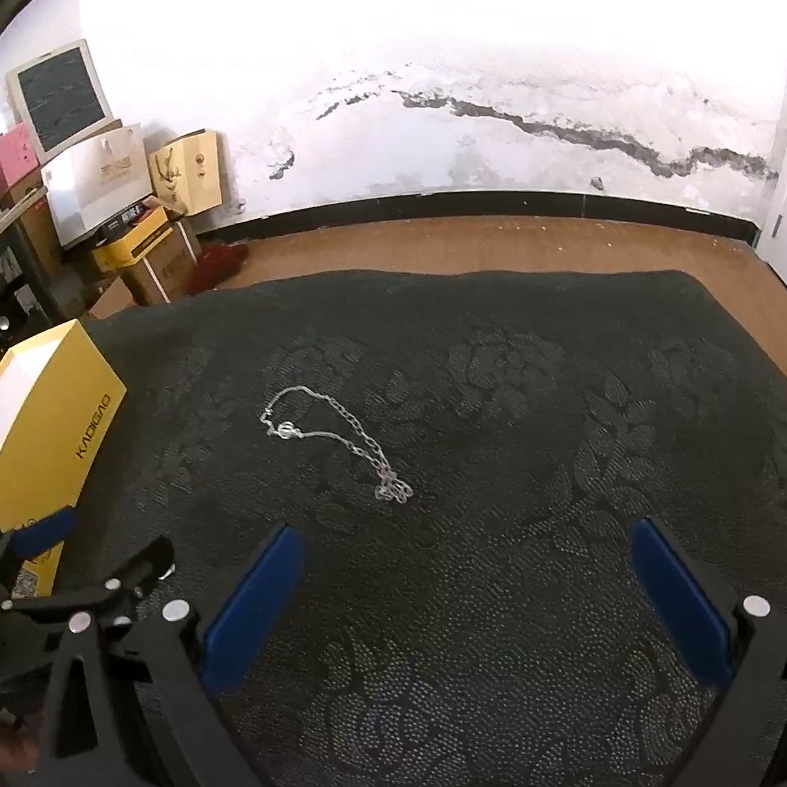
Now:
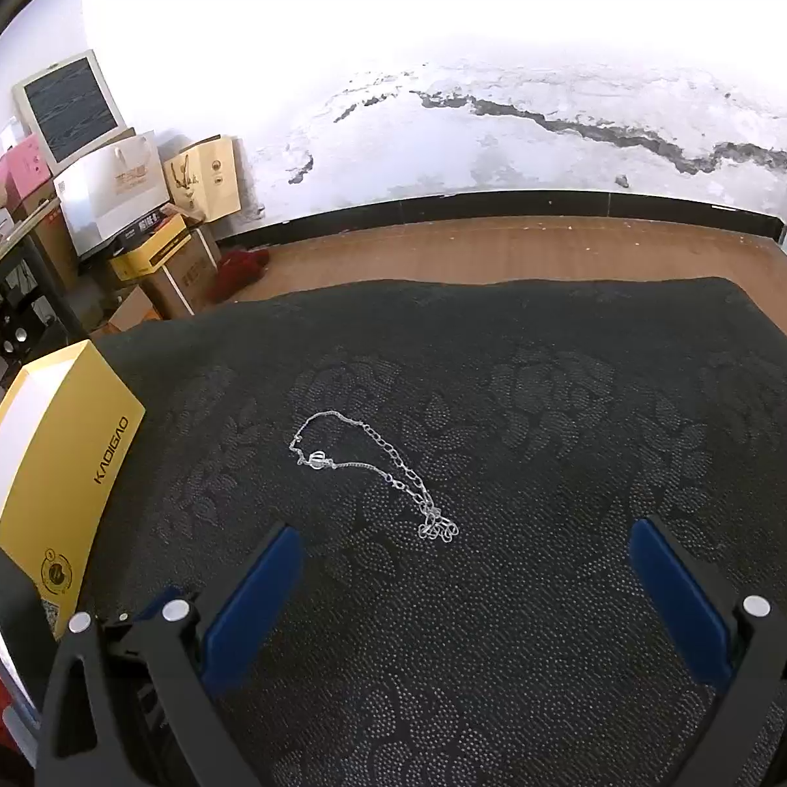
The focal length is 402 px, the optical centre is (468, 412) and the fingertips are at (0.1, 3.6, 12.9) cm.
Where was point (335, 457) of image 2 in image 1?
[302, 427]
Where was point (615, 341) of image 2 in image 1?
[568, 325]
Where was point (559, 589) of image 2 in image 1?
[505, 547]
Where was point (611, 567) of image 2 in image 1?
[556, 528]
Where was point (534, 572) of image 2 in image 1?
[482, 531]
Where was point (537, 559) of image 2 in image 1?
[485, 519]
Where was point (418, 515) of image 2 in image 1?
[375, 478]
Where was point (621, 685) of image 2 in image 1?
[567, 641]
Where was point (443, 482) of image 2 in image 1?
[400, 449]
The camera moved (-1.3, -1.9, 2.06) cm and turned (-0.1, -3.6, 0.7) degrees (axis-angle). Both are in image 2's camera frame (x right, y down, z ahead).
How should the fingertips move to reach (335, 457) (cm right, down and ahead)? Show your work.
Same point in image 1: (302, 427)
Lens distortion: small
Without the rotation = (302, 427) rotated by (0.1, 3.6, -0.7) degrees = (331, 428)
Parallax in y = 428 - 457 = -29 px
Pixels from centre = 428 - 412 = 16 px
Depth = (focal length * move down - pixels from centre * move ahead) / parallax = (402 * (-1.9) - 16 * 2.06) / (-29) = (-763.8 - 32.96) / (-29) = -796.76 / (-29) = 27.5 cm
Right of the camera ≈ -9.5 cm
Down from the camera ≈ 3.2 cm
Offset = (right, down, depth) - fingertips = (-9.5, 3.2, 27.5) - (0.1, 3.6, 12.9) = (-9.6, -0.4, 14.6) cm
Between the fingers? no
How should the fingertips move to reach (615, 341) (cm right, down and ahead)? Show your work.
Same point in image 1: (568, 325)
Lens distortion: too large to triangulate
Estimated depth ≈ 30.7 cm
Right of the camera ≈ 11.9 cm
Down from the camera ≈ -5.7 cm
Offset = (right, down, depth) - fingertips = (11.9, -5.7, 30.7) - (0.1, 3.6, 12.9) = (11.8, -9.3, 17.8) cm
Between the fingers? no
